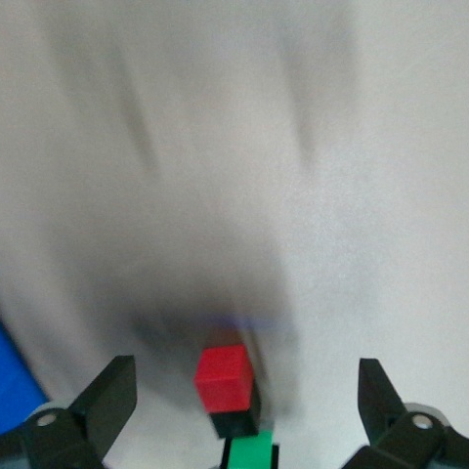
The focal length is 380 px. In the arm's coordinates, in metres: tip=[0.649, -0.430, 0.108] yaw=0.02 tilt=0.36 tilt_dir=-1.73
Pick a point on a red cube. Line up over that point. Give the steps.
Red cube: at (223, 375)
Going straight down, the gripper lands at: (264, 272)
Gap right in the picture ~ -0.025 m
Gap up in the picture ~ -0.058 m
Picture right, in the arm's axes = (cos(yaw), sin(yaw)) = (cos(0.02), sin(0.02)) = (1.000, 0.020)
Picture up, in the arm's axes = (-sin(yaw), cos(yaw)) = (-0.020, 1.000)
Move = gap right * picture right + gap up * picture up = -0.025 * (1.000, 0.020) + (-0.058) * (-0.020, 1.000) = (-0.024, -0.059) m
Goal = tip + move = (0.649, -0.430) + (-0.024, -0.059) = (0.625, -0.489) m
Length of the move = sqrt((-0.024)**2 + (-0.059)**2) = 0.064 m
Lined up before moving (within 0.02 m)? 0.064 >= 0.02, so no
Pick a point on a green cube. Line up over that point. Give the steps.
Green cube: at (251, 454)
Going straight down, the gripper lands at: (264, 272)
Gap right in the picture ~ -0.009 m
Gap up in the picture ~ -0.121 m
Picture right, in the arm's axes = (cos(yaw), sin(yaw)) = (cos(0.02), sin(0.02)) = (1.000, 0.020)
Picture up, in the arm's axes = (-sin(yaw), cos(yaw)) = (-0.020, 1.000)
Move = gap right * picture right + gap up * picture up = -0.009 * (1.000, 0.020) + (-0.121) * (-0.020, 1.000) = (-0.007, -0.121) m
Goal = tip + move = (0.649, -0.430) + (-0.007, -0.121) = (0.642, -0.551) m
Length of the move = sqrt((-0.007)**2 + (-0.121)**2) = 0.121 m
Lined up before moving (within 0.02 m)? 0.121 >= 0.02, so no
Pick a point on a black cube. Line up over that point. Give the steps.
Black cube: at (234, 421)
Going straight down, the gripper lands at: (264, 272)
Gap right in the picture ~ -0.021 m
Gap up in the picture ~ -0.098 m
Picture right, in the arm's axes = (cos(yaw), sin(yaw)) = (cos(0.02), sin(0.02)) = (1.000, 0.020)
Picture up, in the arm's axes = (-sin(yaw), cos(yaw)) = (-0.020, 1.000)
Move = gap right * picture right + gap up * picture up = -0.021 * (1.000, 0.020) + (-0.098) * (-0.020, 1.000) = (-0.019, -0.098) m
Goal = tip + move = (0.649, -0.430) + (-0.019, -0.098) = (0.630, -0.528) m
Length of the move = sqrt((-0.019)**2 + (-0.098)**2) = 0.100 m
Lined up before moving (within 0.02 m)? 0.100 >= 0.02, so no
